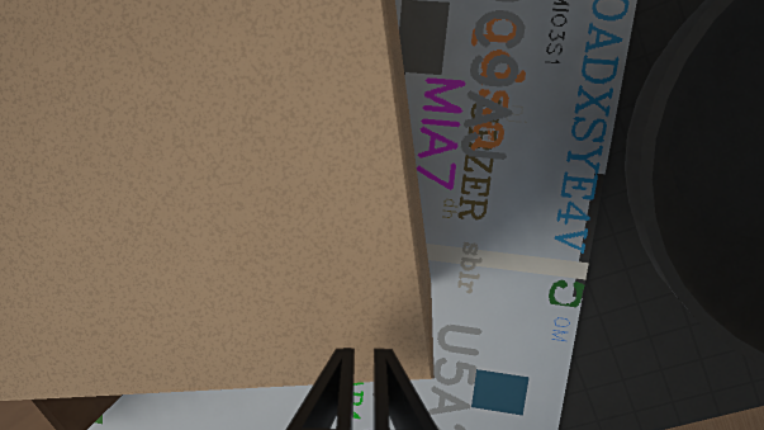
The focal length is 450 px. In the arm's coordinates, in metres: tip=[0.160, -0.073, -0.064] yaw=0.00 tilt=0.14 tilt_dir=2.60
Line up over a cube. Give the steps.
Cube: pixel (38, 426)
Going straight down, the gripper lands at: (367, 353)
Gap right in the image ≈ -0.128 m
Gap up in the image ≈ -0.060 m
Image right, in the arm's axes = (cos(yaw), sin(yaw)) = (cos(0.00), sin(0.00)) = (1.000, 0.000)
Image up, in the arm's axes = (-sin(yaw), cos(yaw)) = (0.000, 1.000)
Move = gap right × image right + gap up × image up = -0.128 × (1.000, 0.000) + (-0.060) × (0.000, 1.000) = (-0.128, -0.060) m
Goal = tip + move = (0.160, -0.073) + (-0.128, -0.060) = (0.032, -0.133) m
Distance to move = √((-0.128)² + (-0.060)²) = 0.141 m
Lined up to begin with (within 0.02 m)? 0.141 ≥ 0.02, so no
